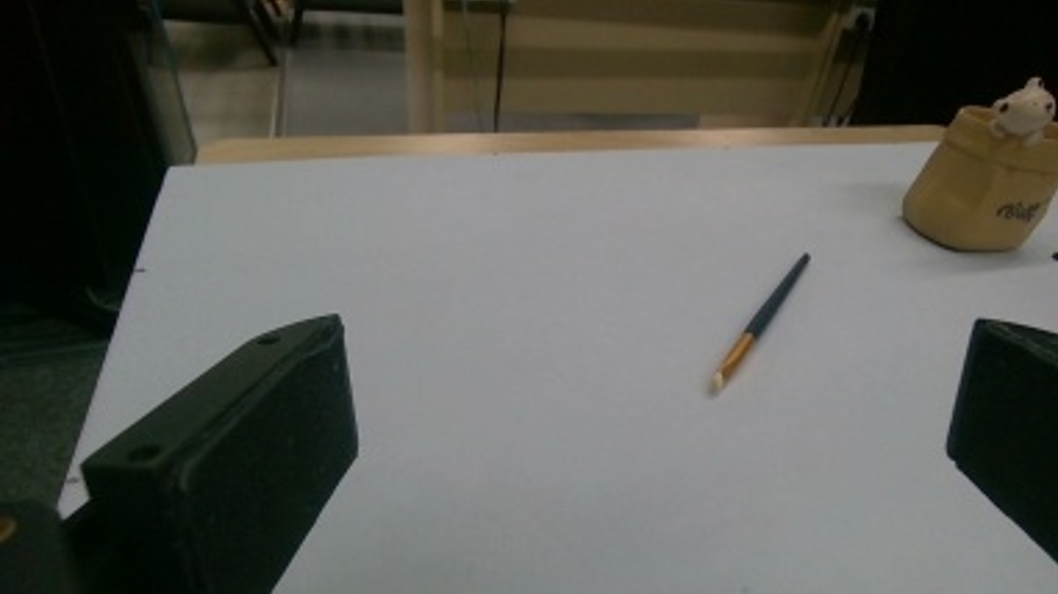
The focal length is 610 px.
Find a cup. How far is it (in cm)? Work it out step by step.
Location: (989, 192)
Endpoints: (944, 135), (1051, 200)
Size in pixels = √((1051 - 944)² + (200 - 135)²) = 125 px
Physical size ≈ 7.8 cm
Distance from the camera = focal length · physical size / size in pixels = 610 · 7.8 / 125 = 38.1 cm
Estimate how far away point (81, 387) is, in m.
1.14
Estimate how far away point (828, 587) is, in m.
0.19
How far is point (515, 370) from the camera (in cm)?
24.8
